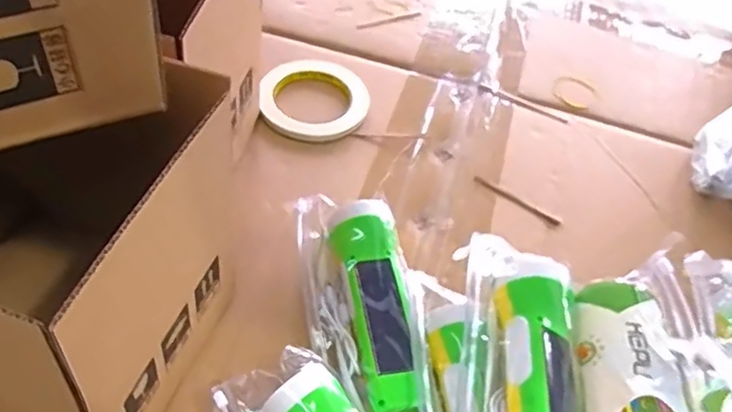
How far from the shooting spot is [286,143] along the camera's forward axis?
24.28 inches

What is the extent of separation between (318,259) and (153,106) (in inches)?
8.50

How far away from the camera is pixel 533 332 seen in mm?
422

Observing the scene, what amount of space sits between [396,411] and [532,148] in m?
0.338

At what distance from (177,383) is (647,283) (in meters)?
0.343

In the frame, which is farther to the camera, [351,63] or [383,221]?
[351,63]

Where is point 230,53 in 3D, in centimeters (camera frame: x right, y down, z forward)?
(-10.3, -11.4, 48.0)

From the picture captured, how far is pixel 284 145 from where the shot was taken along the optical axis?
24.22 inches

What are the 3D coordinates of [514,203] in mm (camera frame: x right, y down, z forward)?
(133, 0, 598)

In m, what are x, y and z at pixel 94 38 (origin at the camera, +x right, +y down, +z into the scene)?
(-0.120, -0.074, 0.276)

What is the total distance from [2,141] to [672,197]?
580mm

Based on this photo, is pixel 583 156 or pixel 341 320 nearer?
pixel 341 320

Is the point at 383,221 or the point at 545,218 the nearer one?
the point at 383,221

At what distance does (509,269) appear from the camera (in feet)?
1.510

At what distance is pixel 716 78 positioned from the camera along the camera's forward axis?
80.3 cm

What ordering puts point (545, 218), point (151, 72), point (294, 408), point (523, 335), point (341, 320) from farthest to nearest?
point (545, 218)
point (341, 320)
point (523, 335)
point (294, 408)
point (151, 72)

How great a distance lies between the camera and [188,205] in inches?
15.40

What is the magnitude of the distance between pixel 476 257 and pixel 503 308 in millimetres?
48

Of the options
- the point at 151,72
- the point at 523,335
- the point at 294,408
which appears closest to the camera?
the point at 151,72

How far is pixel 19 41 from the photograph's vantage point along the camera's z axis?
260 mm

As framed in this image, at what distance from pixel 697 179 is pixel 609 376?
0.325m

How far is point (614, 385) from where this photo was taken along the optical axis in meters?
0.403

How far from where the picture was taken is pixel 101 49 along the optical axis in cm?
28.1
